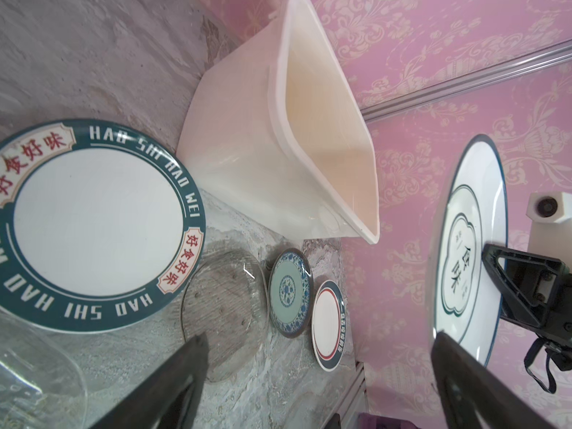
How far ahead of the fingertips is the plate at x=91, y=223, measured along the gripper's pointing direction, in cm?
13.1 cm
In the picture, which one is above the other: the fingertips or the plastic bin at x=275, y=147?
the plastic bin at x=275, y=147
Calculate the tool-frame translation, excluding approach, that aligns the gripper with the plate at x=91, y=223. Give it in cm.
21.0 cm to the left, then 2.6 cm down
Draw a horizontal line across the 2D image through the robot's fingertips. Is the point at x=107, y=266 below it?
no
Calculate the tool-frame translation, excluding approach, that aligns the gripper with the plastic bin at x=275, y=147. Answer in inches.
1.7 in to the left, then 1.1 in up
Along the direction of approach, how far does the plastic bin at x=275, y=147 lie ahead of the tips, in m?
0.173 m
